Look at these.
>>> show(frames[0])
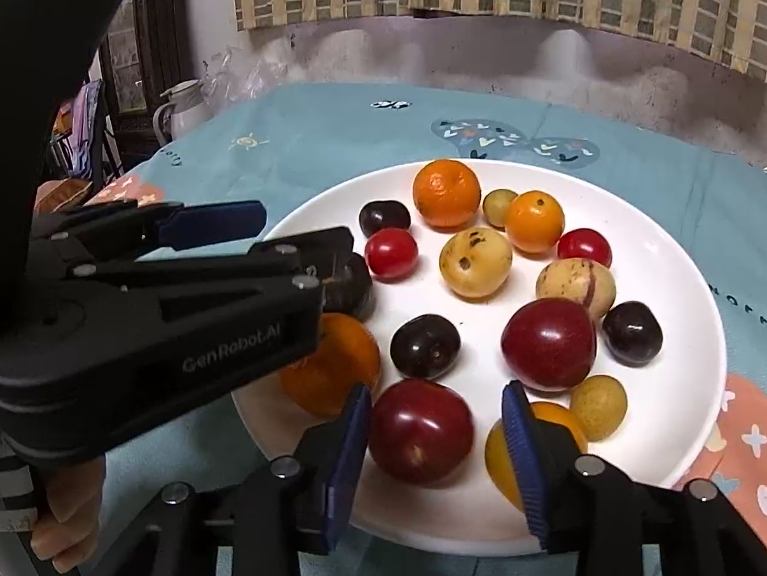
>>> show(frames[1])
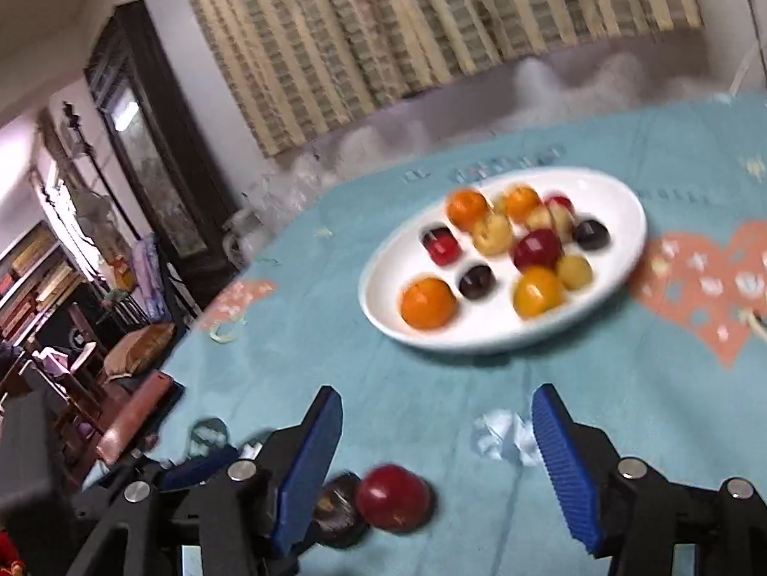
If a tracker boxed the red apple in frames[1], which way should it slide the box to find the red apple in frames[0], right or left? right
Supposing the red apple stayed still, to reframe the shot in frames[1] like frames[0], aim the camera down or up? down
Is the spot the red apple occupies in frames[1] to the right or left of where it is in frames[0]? left
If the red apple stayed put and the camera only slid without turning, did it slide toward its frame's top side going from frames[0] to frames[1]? yes
